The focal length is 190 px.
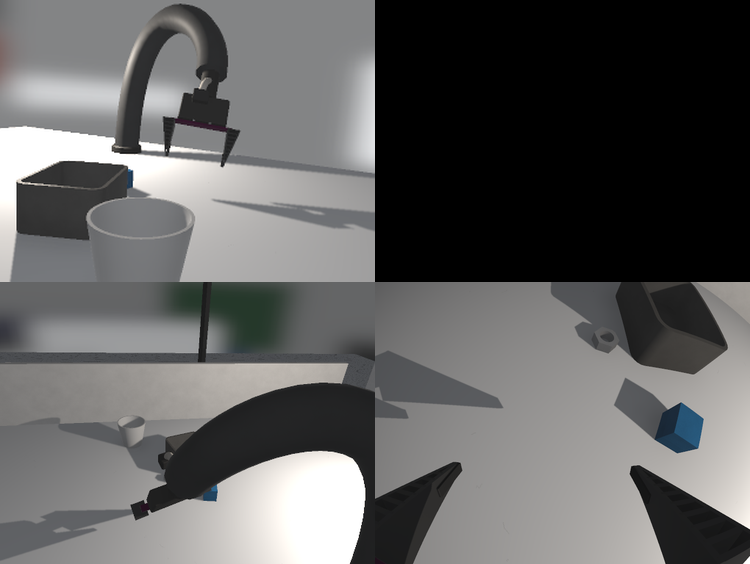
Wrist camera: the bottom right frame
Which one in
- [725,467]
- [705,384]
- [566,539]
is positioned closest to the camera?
[566,539]

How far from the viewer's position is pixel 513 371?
18.5 cm

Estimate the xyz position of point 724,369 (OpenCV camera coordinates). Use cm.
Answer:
(27.2, -8.9, 23.3)

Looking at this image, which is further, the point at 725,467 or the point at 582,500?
the point at 725,467

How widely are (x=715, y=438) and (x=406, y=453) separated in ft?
1.180

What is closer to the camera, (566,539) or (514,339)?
(566,539)

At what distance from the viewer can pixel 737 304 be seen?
0.385 meters

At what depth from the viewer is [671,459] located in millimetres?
180

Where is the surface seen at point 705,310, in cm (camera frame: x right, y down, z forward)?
(19.3, -15.1, 17.8)

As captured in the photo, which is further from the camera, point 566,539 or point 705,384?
point 705,384

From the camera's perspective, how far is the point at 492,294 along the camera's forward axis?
8.38 inches

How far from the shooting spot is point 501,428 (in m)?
0.169

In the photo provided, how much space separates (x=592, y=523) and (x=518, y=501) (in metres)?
0.069

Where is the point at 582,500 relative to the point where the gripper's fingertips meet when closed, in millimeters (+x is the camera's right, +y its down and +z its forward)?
(29, 40, 50)

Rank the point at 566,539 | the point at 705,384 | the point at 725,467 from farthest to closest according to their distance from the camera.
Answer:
the point at 705,384 > the point at 725,467 > the point at 566,539

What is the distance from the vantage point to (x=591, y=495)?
0.162 m

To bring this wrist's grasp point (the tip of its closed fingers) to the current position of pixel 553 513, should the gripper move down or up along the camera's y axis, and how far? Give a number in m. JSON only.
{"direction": "down", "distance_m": 0.050}

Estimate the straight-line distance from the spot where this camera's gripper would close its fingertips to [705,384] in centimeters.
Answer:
25.1

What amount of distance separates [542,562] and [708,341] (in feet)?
0.897

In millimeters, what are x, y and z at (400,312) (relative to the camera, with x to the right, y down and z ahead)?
(-258, -177, 193)

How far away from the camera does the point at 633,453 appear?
17.7cm

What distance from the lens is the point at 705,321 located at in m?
0.185

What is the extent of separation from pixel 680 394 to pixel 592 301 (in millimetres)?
169

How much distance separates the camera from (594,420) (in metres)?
0.181

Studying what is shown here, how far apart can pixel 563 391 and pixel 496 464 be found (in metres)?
0.092

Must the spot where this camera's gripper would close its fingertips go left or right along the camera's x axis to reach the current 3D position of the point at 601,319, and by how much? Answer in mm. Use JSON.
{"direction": "right", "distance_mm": 61}

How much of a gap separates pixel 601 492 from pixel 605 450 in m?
0.038
